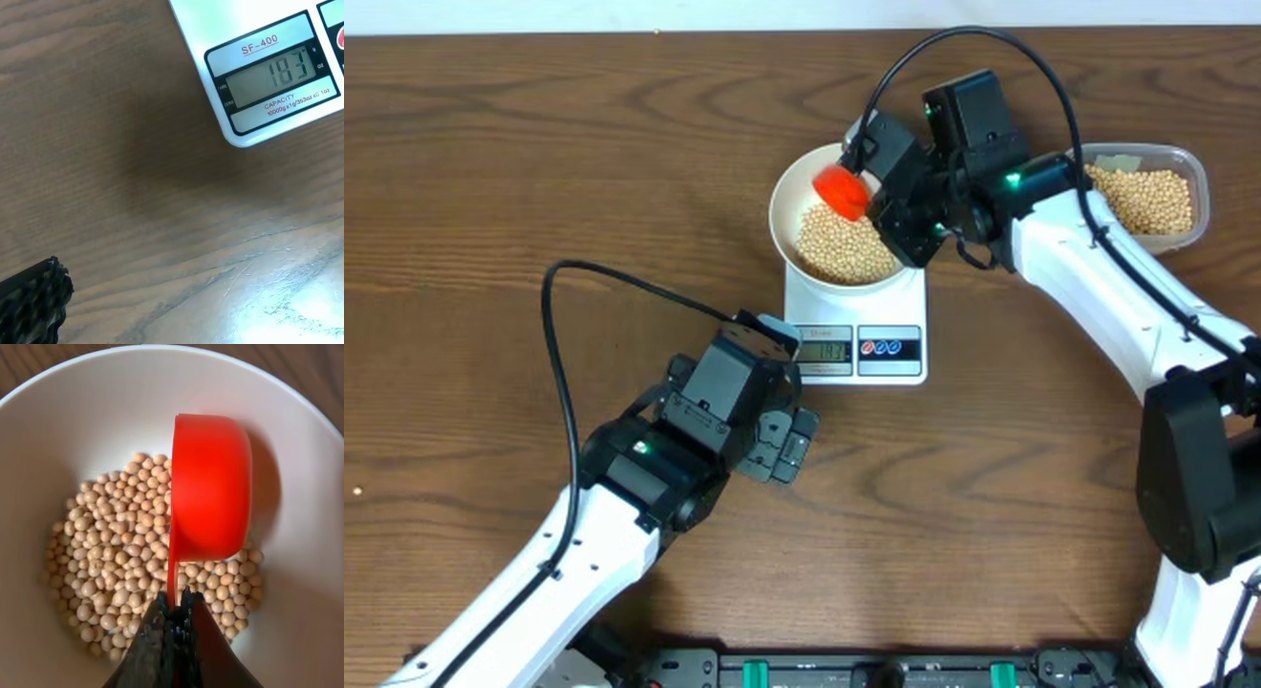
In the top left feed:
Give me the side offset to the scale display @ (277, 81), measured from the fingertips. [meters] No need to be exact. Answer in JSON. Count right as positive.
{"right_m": 0.04}
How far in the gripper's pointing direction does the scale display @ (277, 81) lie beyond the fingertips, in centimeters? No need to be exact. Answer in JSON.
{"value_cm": 12}
